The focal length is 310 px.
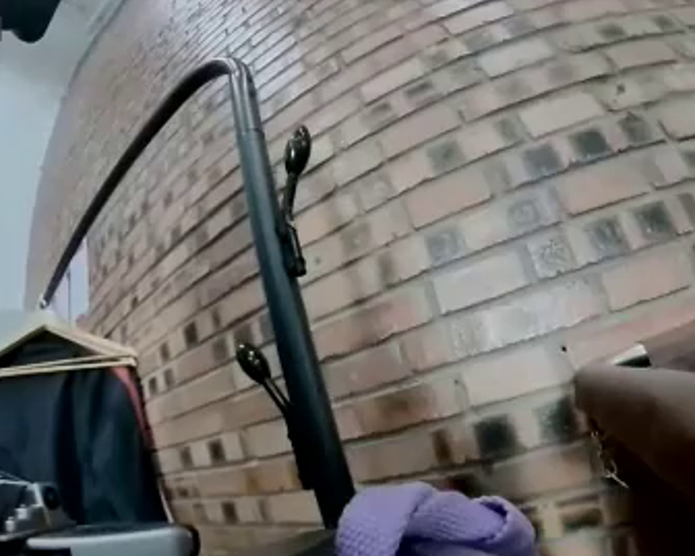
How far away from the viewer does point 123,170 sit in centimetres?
47.5

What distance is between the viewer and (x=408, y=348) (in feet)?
1.29

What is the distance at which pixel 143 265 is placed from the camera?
769 mm

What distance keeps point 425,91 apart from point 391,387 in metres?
0.45

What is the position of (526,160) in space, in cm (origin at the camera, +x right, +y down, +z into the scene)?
(22.7, -16.4, 38.1)

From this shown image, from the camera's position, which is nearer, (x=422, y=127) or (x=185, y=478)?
(x=422, y=127)

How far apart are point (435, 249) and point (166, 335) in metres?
0.60

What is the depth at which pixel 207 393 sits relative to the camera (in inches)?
21.89

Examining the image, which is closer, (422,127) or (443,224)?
(443,224)

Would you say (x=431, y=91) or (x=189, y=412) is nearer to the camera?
(x=431, y=91)

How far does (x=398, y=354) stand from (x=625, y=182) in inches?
14.45

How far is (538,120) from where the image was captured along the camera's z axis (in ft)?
1.26

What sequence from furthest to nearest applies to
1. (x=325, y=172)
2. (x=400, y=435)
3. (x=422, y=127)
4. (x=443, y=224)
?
(x=325, y=172) → (x=422, y=127) → (x=443, y=224) → (x=400, y=435)

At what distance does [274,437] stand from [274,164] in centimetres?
48.9

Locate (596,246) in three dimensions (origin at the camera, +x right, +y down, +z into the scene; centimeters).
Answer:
(28.9, -5.2, 31.6)

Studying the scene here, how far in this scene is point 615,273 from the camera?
0.30 meters

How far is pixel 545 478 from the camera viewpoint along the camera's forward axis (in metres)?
0.27

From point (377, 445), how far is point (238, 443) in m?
0.28

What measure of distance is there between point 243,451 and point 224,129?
0.69m

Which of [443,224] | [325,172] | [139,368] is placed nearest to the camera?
[443,224]

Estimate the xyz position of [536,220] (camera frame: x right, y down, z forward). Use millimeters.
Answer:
(228, -81, 357)

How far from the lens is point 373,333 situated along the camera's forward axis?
420 mm

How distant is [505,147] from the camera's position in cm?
39.8
